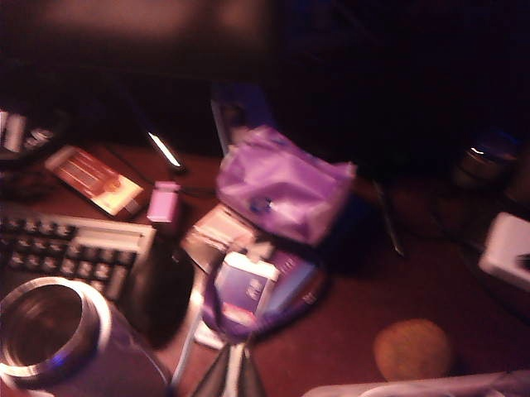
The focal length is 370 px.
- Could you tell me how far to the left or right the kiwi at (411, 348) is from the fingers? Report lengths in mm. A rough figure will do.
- right: 135 mm
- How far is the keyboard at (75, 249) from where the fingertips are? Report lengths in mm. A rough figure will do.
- 390 mm
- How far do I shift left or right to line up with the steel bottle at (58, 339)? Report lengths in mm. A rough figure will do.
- left: 117 mm
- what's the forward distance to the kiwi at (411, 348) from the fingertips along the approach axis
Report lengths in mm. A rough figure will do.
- 173 mm
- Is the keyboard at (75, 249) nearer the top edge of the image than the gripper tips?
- yes
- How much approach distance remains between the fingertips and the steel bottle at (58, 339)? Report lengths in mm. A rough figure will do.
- 88 mm
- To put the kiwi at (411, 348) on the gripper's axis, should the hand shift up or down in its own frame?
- down
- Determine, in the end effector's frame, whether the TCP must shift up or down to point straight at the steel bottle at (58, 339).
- down
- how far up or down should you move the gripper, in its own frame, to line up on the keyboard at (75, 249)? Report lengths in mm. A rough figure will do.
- down: 175 mm
